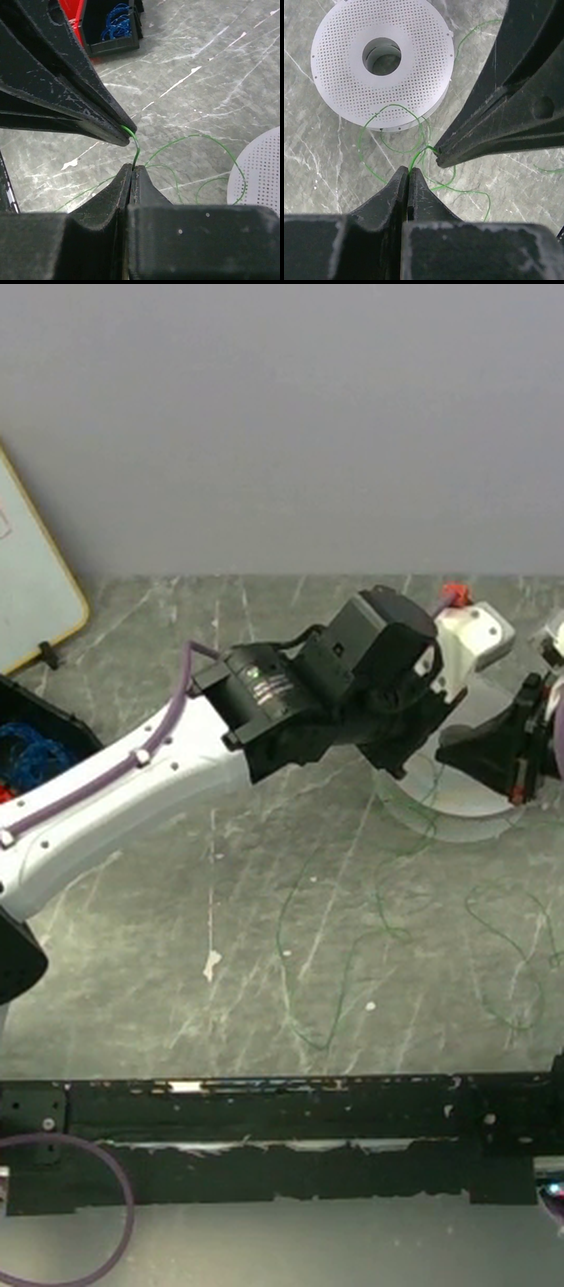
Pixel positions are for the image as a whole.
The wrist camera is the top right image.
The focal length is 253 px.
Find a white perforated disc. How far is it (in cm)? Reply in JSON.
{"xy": [349, 64], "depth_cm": 34.8}
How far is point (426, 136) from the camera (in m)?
0.406
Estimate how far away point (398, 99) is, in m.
0.343
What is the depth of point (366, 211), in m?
0.082
